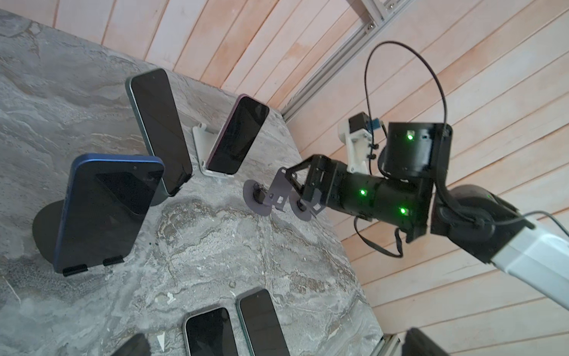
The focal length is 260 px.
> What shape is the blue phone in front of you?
It is a rectangle with rounded corners.
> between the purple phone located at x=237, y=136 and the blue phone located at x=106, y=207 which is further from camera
purple phone
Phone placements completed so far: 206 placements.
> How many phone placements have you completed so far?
206 placements
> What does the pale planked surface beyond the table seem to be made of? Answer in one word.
Wood
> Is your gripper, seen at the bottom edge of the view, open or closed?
It looks open
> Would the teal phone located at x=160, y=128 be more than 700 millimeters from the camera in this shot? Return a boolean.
False
